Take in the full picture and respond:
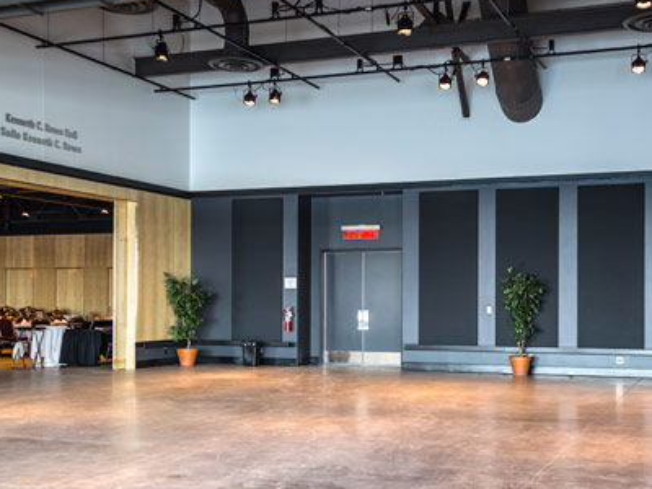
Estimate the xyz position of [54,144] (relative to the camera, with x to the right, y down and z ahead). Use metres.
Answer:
(-4.53, -1.67, 14.05)

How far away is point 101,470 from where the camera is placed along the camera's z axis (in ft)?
21.0

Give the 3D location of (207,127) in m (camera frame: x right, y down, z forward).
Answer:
(-2.43, -2.43, 17.15)

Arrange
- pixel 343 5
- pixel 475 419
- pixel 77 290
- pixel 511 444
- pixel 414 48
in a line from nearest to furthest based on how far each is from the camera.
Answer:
1. pixel 511 444
2. pixel 475 419
3. pixel 414 48
4. pixel 343 5
5. pixel 77 290

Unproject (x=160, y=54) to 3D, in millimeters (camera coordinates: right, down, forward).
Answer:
(-2649, -3071, 13439)

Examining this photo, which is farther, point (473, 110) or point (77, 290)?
point (77, 290)

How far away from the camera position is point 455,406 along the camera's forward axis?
387 inches

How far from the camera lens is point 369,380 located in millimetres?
13233

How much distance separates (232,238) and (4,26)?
5.97 metres

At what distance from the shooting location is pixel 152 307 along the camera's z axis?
52.9 ft

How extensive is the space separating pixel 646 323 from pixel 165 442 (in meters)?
9.08

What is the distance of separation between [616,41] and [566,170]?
236 centimetres

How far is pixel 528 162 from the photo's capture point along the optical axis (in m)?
14.2

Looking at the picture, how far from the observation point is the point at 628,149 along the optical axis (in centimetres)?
1347

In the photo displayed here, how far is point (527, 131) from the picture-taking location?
46.9 feet

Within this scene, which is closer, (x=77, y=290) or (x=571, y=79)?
(x=571, y=79)

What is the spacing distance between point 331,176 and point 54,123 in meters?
5.09

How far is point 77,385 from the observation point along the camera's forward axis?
42.0 ft

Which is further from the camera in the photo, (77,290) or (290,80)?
(77,290)

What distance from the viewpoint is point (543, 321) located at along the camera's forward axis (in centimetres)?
1399

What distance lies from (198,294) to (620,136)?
8765 mm

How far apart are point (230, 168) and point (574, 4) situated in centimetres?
755

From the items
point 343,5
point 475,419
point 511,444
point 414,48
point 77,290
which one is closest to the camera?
point 511,444
